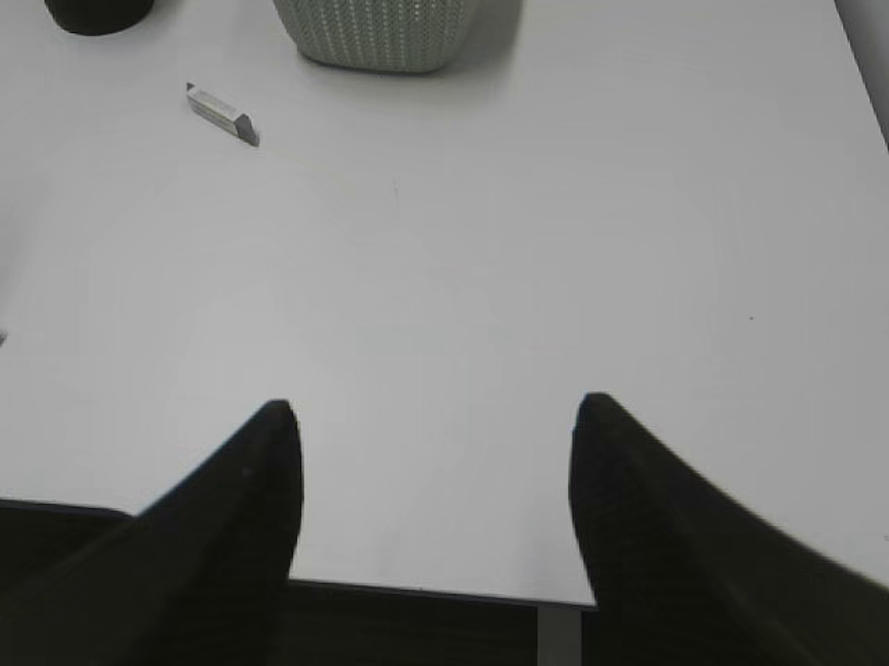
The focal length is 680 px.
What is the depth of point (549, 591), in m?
0.307
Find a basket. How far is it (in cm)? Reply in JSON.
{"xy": [379, 31], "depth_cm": 44.2}
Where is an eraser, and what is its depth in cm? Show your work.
Location: (221, 114)
Edges: (186, 92), (259, 137)
Span in the image = √((259 − 186)² + (137 − 92)²) = 86 px
True span ≈ 5.6 cm
Distance = focal length × true span ÷ span in the image = 680 × 5.6 ÷ 86 = 44.3 cm
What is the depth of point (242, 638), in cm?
8.8
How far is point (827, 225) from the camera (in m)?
0.416
